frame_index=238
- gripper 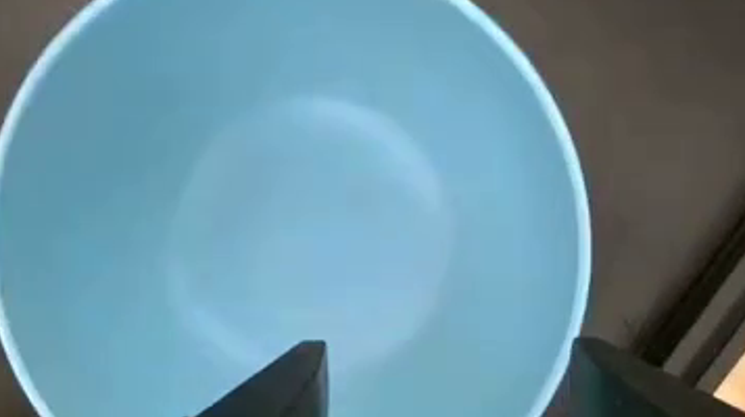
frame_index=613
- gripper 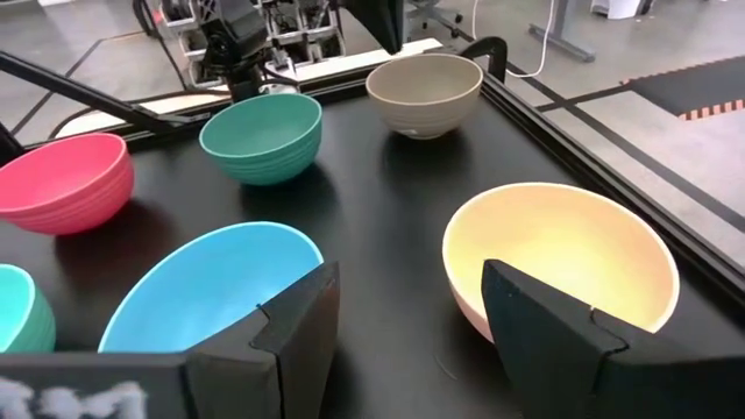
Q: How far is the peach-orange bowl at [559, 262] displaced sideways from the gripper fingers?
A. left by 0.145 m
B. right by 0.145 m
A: B
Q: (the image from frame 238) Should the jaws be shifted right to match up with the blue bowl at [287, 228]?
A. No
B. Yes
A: A
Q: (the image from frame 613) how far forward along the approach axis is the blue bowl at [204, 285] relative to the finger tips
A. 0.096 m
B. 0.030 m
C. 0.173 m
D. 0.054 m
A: C
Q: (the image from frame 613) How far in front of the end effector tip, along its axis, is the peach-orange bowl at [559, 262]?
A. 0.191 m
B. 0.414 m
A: A
